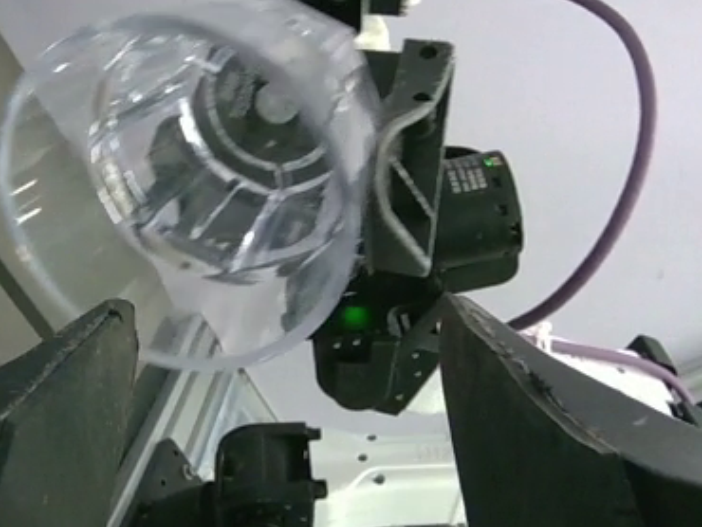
depth of the point at (408,467): 20.9 in.
straight-line distance the point at (408,467) to the point at (238,486): 4.7 in.
the point at (611,181) vs the point at (238,486) closest: The point at (238,486).
sensor-to-point at (255,436) distance: 21.2 in.
range to the point at (437,55): 11.9 in.
range the point at (611,181) to the point at (253,491): 19.0 in.
